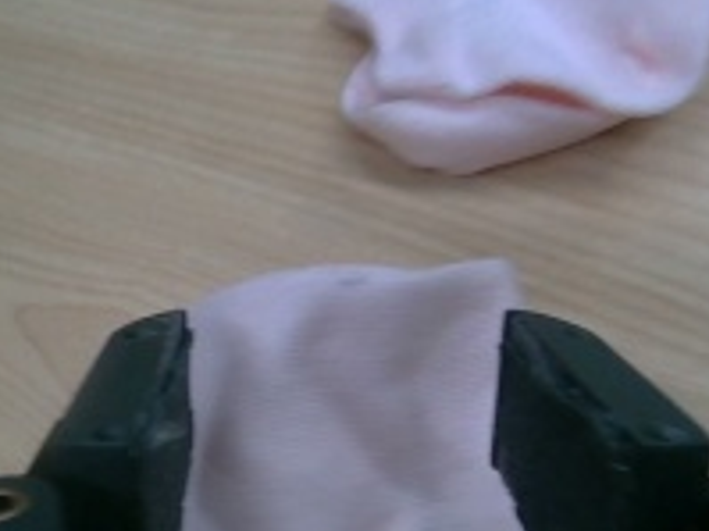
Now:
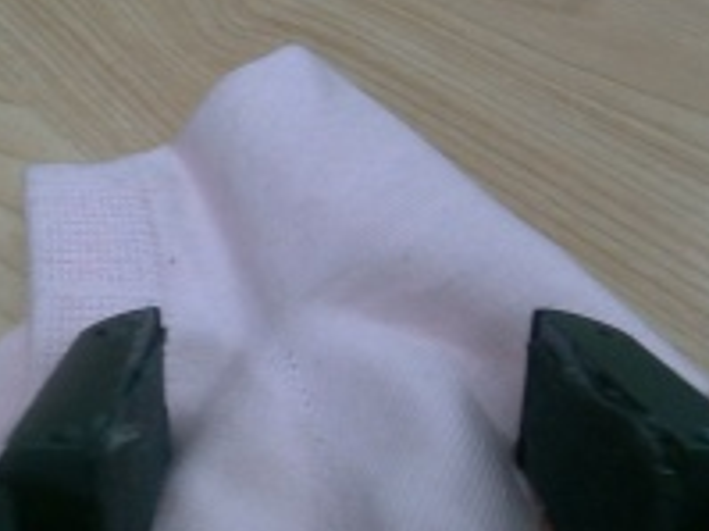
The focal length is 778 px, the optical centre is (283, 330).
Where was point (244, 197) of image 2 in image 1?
out of view
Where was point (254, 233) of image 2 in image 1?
out of view
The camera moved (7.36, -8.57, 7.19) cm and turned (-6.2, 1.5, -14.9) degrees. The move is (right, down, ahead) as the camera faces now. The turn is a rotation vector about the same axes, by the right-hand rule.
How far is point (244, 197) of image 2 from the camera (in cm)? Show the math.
Match in image 1: out of view, so can't triangulate
Depth by eye ≈ 10.2 cm
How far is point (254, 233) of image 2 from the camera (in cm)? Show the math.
Match in image 1: out of view, so can't triangulate
Depth by eye ≈ 10.0 cm
